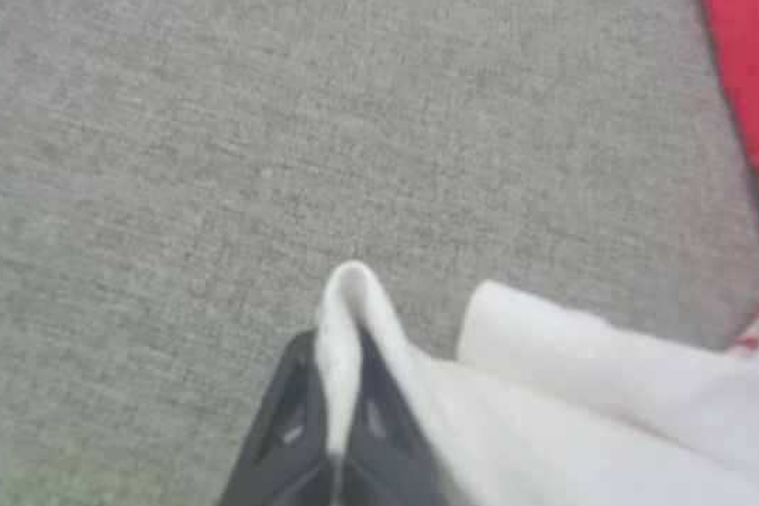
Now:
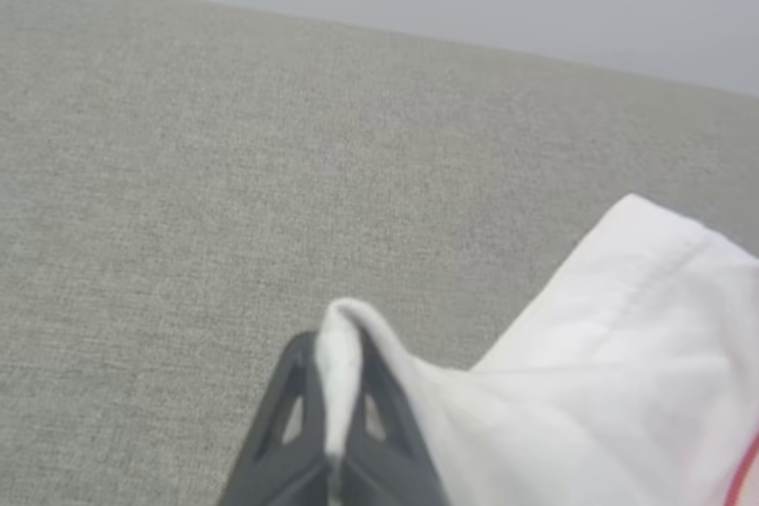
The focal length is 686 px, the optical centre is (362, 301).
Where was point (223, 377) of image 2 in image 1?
[393, 195]
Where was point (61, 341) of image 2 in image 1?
[148, 101]
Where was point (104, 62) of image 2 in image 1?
out of view
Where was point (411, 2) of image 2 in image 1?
out of view
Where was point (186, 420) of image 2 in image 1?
[334, 252]
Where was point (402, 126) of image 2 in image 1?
out of view
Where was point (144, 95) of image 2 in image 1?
out of view
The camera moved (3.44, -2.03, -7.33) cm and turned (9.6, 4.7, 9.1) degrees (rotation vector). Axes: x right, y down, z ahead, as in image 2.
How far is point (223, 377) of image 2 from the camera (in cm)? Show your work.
Same point in image 1: (393, 195)
Lens distortion: small
Without the rotation = (393, 195) rotated by (-9.6, -4.7, -9.1) degrees = (329, 311)
Parallax in x = 329 - 223 = 106 px
Pixels from centre = 329 - 362 = -33 px
Depth = (focal length · move right - pixels from centre · move ahead) / parallax = (686 · 3.44 - (-33) · (-7.33)) / 106 = (2359.84 - 241.89) / 106 = 2117.95 / 106 = 20.0 cm
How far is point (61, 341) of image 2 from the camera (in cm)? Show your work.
Same point in image 1: (148, 101)
Lens distortion: small
Without the rotation = (148, 101) rotated by (-9.6, -4.7, -9.1) degrees = (72, 257)
Parallax in y = 257 - 341 = -84 px
Pixels from centre = 257 - 301 = -44 px
Depth = (focal length · move down - pixels from centre · move ahead) / parallax = (686 · (-2.03) - (-44) · (-7.33)) / (-84) = (-1392.58 - 322.52) / (-84) = -1715.1 / (-84) = 20.4 cm
